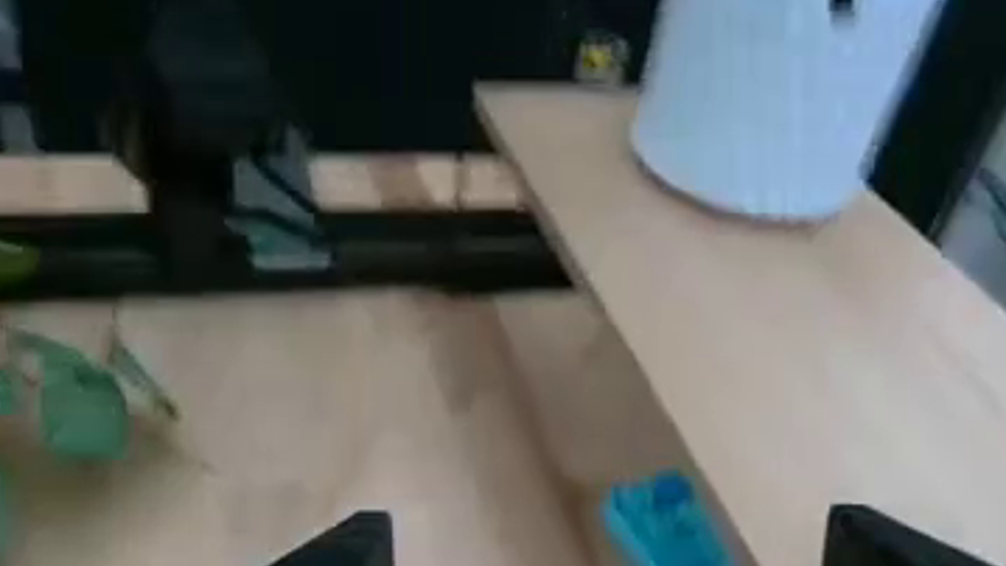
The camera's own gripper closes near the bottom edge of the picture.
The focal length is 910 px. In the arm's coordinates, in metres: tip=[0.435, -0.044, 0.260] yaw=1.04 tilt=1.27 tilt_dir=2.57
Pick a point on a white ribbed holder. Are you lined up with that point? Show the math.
White ribbed holder: pixel (769, 46)
Going straight down, the gripper lands: below the picture
Offset right in the picture ~ 0.101 m
Offset up in the picture ~ 0.328 m
Picture right, in the arm's axes = (cos(yaw), sin(yaw)) = (cos(1.04), sin(1.04)) = (0.506, 0.862)
Picture up, in the arm's axes = (-sin(yaw), cos(yaw)) = (-0.862, 0.506)
Move = offset right * picture right + offset up * picture up = 0.101 * (0.506, 0.862) + 0.328 * (-0.862, 0.506) = (-0.232, 0.253) m
Target = tip + move = (0.435, -0.044) + (-0.232, 0.253) = (0.203, 0.209) m
Distance to move = sqrt((-0.232)**2 + 0.253**2) = 0.343 m
Lined up (within 0.02 m)? 0.343 >= 0.02, so no
